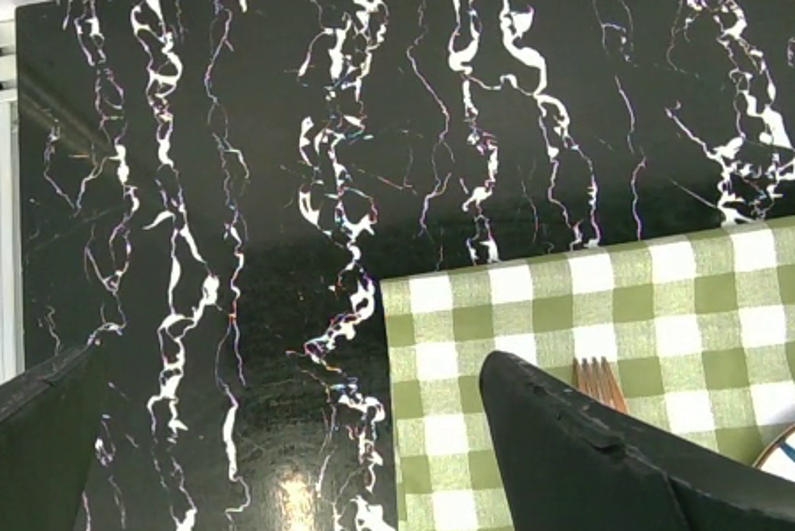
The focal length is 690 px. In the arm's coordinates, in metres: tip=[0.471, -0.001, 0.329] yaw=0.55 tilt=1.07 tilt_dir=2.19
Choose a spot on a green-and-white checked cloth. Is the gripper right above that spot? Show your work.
Green-and-white checked cloth: at (728, 329)
Going straight down, the gripper lands at: (359, 399)
Gap right in the image ≈ 0.230 m
Gap up in the image ≈ 0.043 m
Image right, in the arm's axes = (cos(yaw), sin(yaw)) = (cos(0.55), sin(0.55)) = (0.853, 0.523)
Image up, in the arm's axes = (-sin(yaw), cos(yaw)) = (-0.523, 0.853)
Move = gap right · image right + gap up · image up = 0.230 · (0.853, 0.523) + 0.043 · (-0.523, 0.853) = (0.174, 0.157) m
Goal = tip + move = (0.471, -0.001) + (0.174, 0.157) = (0.645, 0.156) m
Length of the move = √(0.174² + 0.157²) = 0.234 m
Lined up (within 0.02 m)? 0.234 ≥ 0.02, so no
